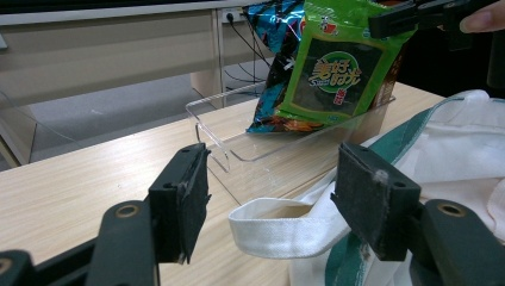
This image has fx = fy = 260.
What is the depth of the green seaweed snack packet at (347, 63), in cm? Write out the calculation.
Real span ≈ 10.9 cm
Endpoints: (299, 52), (386, 73)
Span in the image = √((386 - 299)² + (73 - 52)²) = 89 px
Distance = focal length · real span / span in the image = 260 · 10.9 / 89 = 31.8 cm
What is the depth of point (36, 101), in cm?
122.0
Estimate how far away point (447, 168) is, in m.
0.25
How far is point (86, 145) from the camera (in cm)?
149.3
